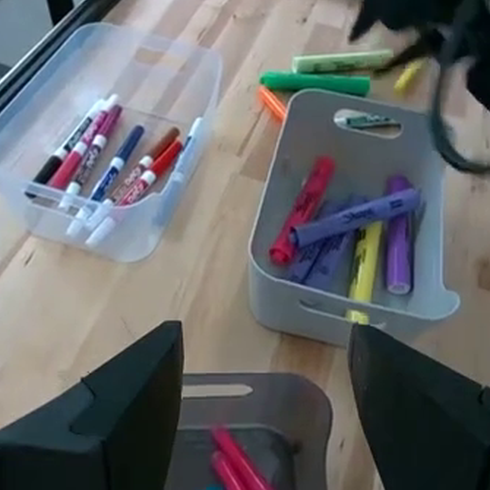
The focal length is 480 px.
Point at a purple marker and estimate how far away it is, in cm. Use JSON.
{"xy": [397, 204], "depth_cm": 40.1}
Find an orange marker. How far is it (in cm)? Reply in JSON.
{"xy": [274, 103], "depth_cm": 50.3}
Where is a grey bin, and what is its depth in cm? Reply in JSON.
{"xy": [299, 310], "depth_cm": 32.6}
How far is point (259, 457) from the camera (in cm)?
31.8
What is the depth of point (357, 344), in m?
0.104
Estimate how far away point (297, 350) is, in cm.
36.3
